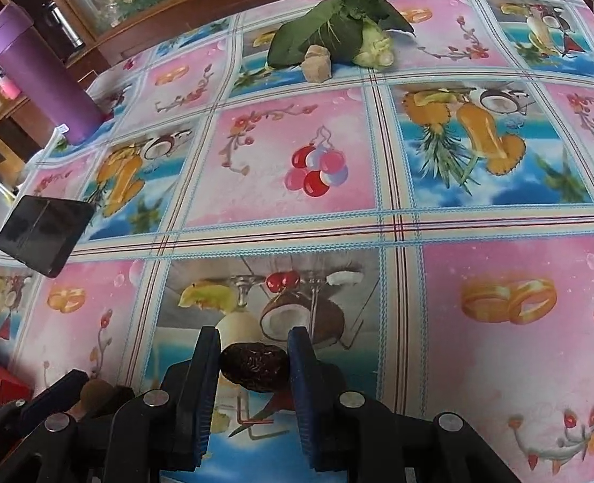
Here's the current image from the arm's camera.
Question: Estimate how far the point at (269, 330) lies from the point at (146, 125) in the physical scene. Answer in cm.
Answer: approx. 27 cm

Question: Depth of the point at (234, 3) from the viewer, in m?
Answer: approx. 0.88 m

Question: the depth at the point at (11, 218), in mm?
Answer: approx. 285 mm

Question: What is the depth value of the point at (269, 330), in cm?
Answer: approx. 16 cm

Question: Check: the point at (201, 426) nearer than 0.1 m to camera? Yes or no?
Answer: yes

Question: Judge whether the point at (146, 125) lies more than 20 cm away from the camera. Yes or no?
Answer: yes

